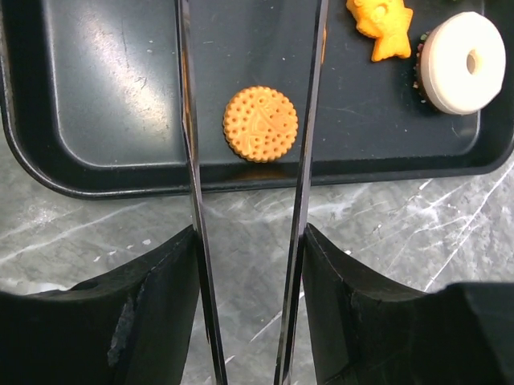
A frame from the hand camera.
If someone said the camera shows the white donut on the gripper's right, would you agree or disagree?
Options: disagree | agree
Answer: agree
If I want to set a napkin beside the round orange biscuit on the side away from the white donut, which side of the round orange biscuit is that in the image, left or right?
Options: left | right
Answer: left
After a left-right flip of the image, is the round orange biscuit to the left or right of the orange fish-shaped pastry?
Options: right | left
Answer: right
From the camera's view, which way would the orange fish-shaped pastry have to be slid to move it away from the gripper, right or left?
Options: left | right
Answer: right
